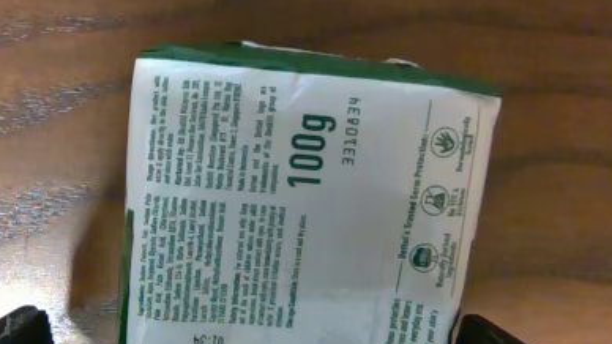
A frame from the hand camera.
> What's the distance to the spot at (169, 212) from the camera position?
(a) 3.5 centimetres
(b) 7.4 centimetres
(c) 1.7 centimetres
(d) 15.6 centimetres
(b)
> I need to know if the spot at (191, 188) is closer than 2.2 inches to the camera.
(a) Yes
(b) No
(b)
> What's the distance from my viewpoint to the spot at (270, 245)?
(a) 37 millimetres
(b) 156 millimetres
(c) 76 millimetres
(c)
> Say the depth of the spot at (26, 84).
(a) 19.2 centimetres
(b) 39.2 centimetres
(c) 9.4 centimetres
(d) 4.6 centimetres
(c)
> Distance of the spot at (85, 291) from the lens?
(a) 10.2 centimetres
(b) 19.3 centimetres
(a)
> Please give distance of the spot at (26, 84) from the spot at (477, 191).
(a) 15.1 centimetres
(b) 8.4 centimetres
(b)
